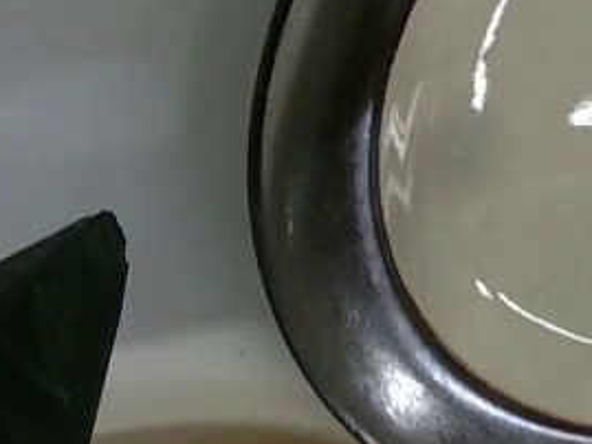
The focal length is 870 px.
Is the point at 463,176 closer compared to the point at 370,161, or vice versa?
the point at 370,161

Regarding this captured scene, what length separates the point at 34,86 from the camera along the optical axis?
0.177 meters

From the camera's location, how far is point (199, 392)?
0.220 meters

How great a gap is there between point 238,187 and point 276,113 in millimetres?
42

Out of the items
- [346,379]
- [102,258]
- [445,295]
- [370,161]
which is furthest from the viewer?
[445,295]

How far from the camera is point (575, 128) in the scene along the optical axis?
0.189 metres

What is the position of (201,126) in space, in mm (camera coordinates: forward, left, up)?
(183, 19, 20)

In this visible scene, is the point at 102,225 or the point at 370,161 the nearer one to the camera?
the point at 102,225

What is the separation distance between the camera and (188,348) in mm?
213

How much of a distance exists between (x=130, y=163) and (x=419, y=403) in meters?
0.083

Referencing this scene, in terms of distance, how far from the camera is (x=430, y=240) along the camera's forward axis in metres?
0.202

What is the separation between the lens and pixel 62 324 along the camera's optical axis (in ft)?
0.421

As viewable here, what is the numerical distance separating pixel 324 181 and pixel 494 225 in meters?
0.056

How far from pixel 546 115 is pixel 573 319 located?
0.059 metres

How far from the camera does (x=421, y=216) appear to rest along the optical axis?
19.8 cm

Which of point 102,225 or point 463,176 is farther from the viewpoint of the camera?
point 463,176

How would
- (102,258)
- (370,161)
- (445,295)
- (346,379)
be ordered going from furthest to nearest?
(445,295)
(346,379)
(370,161)
(102,258)

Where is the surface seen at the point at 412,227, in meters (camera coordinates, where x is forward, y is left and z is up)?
(0.199, -0.027, -0.001)

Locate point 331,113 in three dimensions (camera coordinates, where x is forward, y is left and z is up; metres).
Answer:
(0.156, -0.007, 0.020)

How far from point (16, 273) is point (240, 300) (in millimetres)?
91

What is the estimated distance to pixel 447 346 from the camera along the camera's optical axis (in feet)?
0.668

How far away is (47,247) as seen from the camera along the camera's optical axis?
0.133 metres

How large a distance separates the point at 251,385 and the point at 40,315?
4.15 inches
